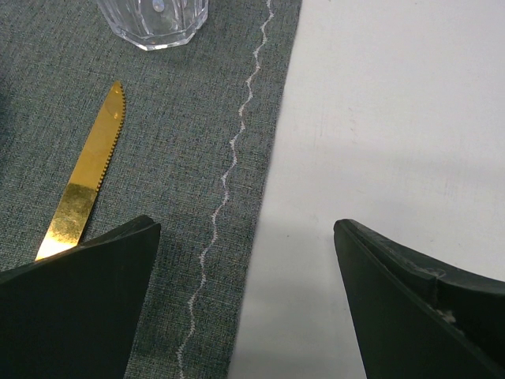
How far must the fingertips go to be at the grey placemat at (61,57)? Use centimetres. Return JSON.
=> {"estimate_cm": 15.5}
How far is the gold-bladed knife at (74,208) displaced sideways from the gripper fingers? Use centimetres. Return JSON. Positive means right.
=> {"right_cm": -9.0}
